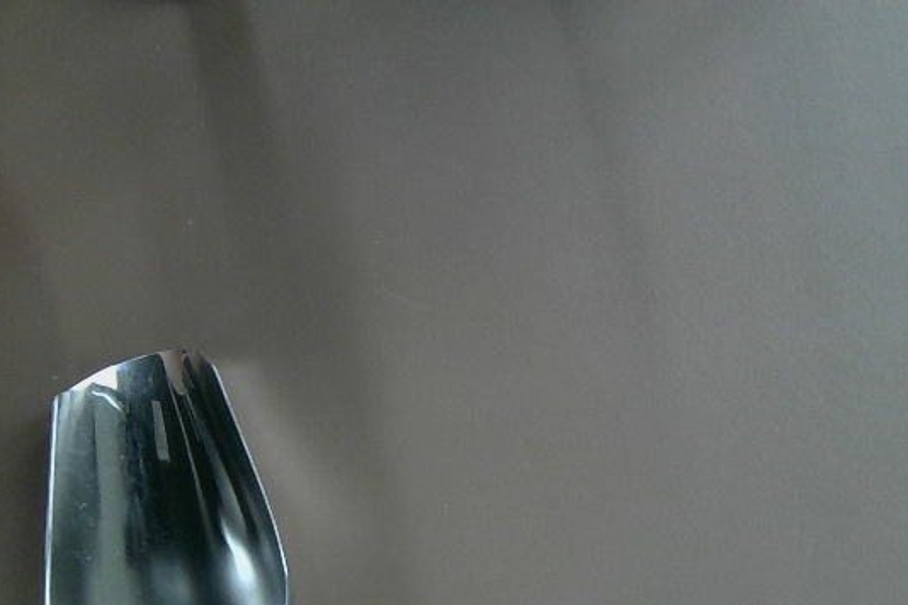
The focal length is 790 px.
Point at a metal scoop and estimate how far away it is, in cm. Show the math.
Location: (169, 593)
Opposite edges: (46, 583), (288, 583)
Apparent size = 288 - 46 = 242 px
Real size: about 9.7 cm
Distance = focal length * real size / apparent size = 790 * 9.7 / 242 = 31.7 cm
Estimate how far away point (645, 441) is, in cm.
32.8
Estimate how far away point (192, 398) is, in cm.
32.1
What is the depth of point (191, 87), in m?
0.33
